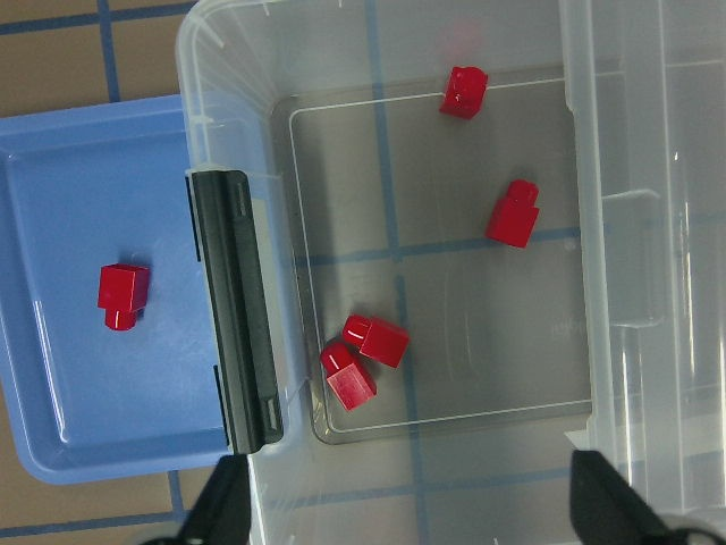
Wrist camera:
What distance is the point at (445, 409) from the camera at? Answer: 50 cm
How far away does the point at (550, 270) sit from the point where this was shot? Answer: 49 cm
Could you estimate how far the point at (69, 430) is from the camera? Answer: 50 cm
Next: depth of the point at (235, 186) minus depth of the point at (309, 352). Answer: -21 cm
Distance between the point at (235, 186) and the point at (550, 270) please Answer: 32 cm
